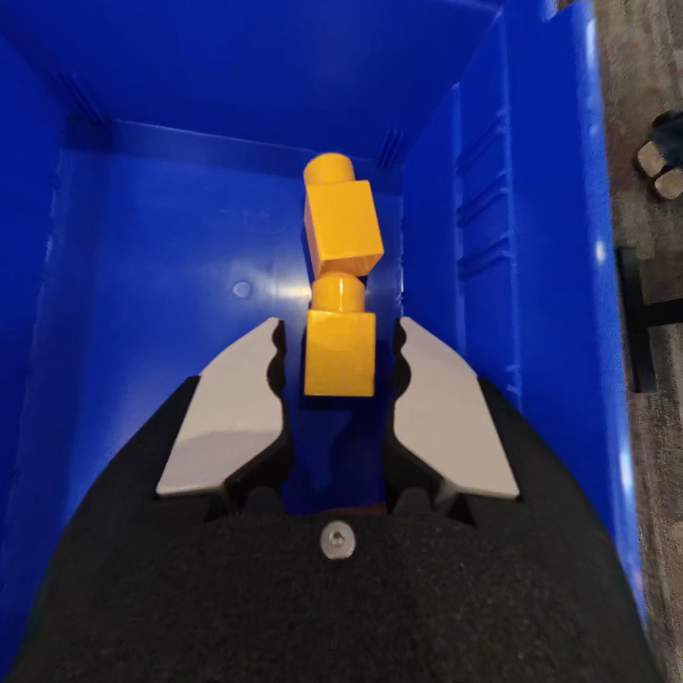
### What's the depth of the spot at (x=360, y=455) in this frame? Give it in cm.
15.9 cm.

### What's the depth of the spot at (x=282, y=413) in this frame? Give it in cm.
7.8 cm.

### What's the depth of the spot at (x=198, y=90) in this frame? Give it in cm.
13.8 cm.

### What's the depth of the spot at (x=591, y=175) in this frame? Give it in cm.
7.8 cm.

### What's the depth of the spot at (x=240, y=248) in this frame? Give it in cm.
15.8 cm.

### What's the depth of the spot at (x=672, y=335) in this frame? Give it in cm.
114.0 cm.

